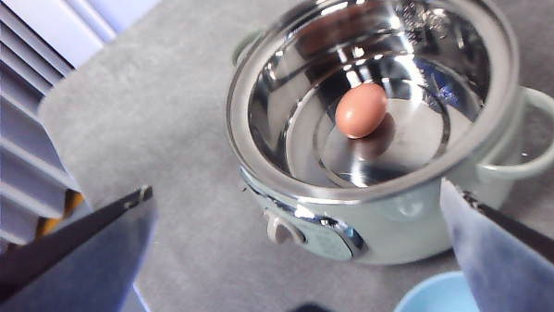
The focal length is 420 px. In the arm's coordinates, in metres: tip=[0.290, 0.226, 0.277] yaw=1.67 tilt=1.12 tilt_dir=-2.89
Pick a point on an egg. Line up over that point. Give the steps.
Egg: pixel (361, 109)
Where the gripper would land: below the image
Offset right in the image ≈ 0.004 m
Offset up in the image ≈ 0.185 m
Image right, in the arm's axes = (cos(yaw), sin(yaw)) = (cos(1.67), sin(1.67)) = (-0.099, 0.995)
Image up, in the arm's axes = (-sin(yaw), cos(yaw)) = (-0.995, -0.099)
Move = offset right × image right + offset up × image up = 0.004 × (-0.099, 0.995) + 0.185 × (-0.995, -0.099) = (-0.184, -0.014) m
New position = tip + move = (0.290, 0.226) + (-0.184, -0.014) = (0.106, 0.212) m
Length of the move = √((-0.184)² + (-0.014)²) = 0.185 m
Lined up to begin with (within 0.02 m)? 0.185 ≥ 0.02, so no
